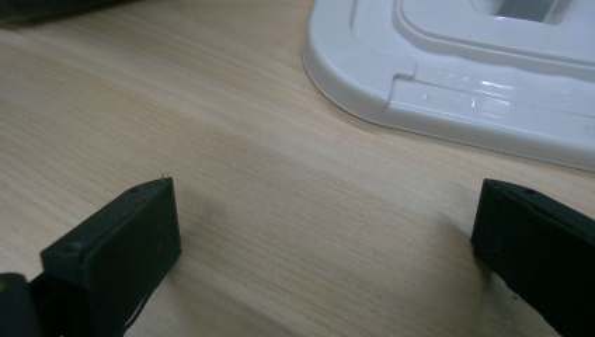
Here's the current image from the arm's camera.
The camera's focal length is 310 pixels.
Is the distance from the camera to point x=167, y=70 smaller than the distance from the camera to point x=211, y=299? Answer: No
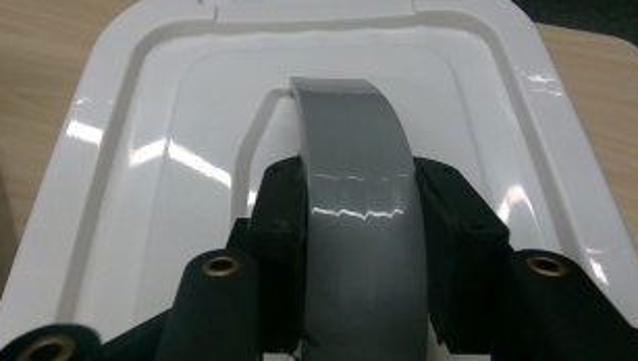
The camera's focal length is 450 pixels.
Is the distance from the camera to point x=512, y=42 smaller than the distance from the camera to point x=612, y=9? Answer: Yes
